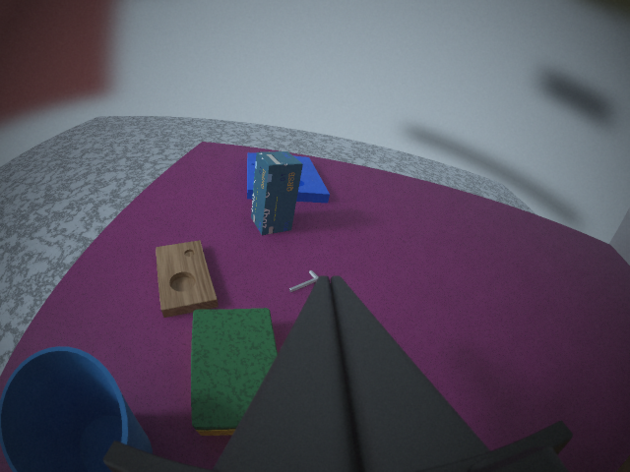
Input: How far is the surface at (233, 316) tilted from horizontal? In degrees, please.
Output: 0
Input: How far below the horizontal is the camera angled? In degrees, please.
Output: 35
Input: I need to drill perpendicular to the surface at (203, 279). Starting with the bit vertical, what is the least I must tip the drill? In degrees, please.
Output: 0
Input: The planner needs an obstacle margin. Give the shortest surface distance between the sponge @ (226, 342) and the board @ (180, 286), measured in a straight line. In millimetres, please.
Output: 17
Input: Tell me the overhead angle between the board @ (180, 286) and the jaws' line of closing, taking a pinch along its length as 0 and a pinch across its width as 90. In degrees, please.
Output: 61
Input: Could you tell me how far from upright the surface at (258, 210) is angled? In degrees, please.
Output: 0
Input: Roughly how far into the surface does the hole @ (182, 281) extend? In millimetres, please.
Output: 8
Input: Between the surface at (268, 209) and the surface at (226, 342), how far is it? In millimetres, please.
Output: 178
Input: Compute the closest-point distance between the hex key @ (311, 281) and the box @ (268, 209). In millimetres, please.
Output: 80
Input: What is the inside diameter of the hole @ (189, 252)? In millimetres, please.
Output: 12
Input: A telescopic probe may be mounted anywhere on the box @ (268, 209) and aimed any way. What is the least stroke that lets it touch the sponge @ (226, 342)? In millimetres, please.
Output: 136
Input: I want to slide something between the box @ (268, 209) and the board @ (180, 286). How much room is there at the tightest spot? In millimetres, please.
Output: 79
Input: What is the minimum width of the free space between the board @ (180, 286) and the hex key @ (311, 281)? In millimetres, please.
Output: 74
